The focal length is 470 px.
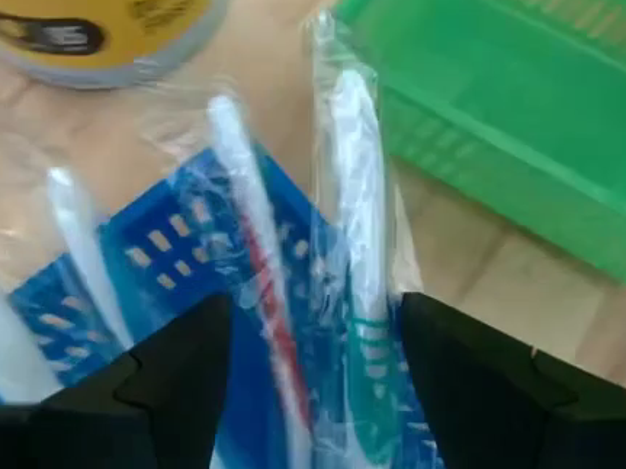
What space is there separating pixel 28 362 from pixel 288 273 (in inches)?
2.52

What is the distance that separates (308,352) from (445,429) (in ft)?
0.12

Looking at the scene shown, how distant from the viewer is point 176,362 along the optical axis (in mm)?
70

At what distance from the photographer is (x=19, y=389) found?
10.3 cm

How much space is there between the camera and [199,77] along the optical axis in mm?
188

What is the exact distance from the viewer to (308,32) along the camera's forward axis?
19.8 centimetres

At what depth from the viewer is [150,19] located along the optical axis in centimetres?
15.4

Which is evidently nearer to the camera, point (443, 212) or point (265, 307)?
point (265, 307)

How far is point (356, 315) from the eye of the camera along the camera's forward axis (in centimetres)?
10.1

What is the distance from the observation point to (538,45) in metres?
0.20

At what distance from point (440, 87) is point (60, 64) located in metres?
0.14

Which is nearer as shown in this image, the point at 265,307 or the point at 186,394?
the point at 186,394

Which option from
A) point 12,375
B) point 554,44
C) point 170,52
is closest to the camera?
point 12,375

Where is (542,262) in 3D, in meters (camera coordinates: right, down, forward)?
(0.086, 0.010, 0.182)

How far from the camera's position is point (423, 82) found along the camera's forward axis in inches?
7.65

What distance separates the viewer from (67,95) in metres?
0.18

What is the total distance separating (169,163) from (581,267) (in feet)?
0.53

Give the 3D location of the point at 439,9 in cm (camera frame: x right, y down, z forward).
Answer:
(5.3, -9.6, 20.4)

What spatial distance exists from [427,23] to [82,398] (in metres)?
0.20

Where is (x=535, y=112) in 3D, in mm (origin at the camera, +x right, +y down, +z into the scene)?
(89, -49, 196)

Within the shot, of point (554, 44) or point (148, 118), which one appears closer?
point (148, 118)

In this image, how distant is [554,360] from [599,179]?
0.15 meters

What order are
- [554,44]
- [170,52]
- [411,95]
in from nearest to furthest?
[411,95], [170,52], [554,44]
